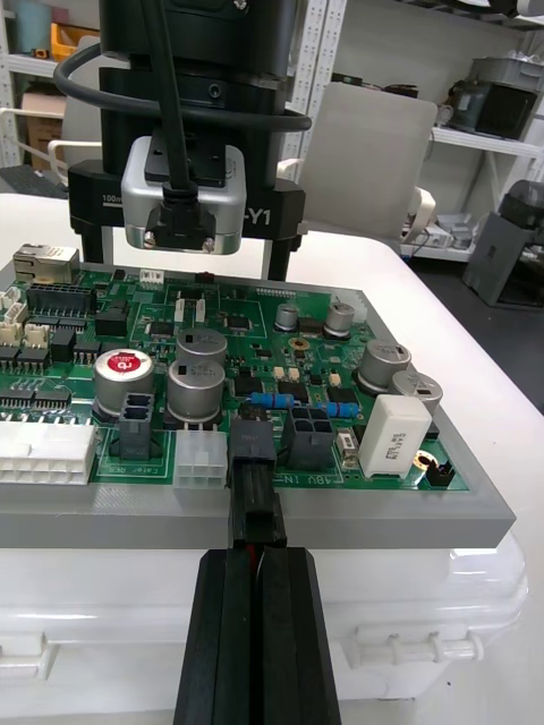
From the white block @ (391, 433) to the surface at (49, 346) it is 128 mm.
From the surface at (40, 241) to the black socket @ (252, 437) it is 600 mm.
From the surface at (161, 717) to the surface at (66, 347) it is 169 mm.
From the surface at (298, 448) to the surface at (91, 532) it is 58 mm.
The camera is separated from the surface at (258, 169) by 204 mm.
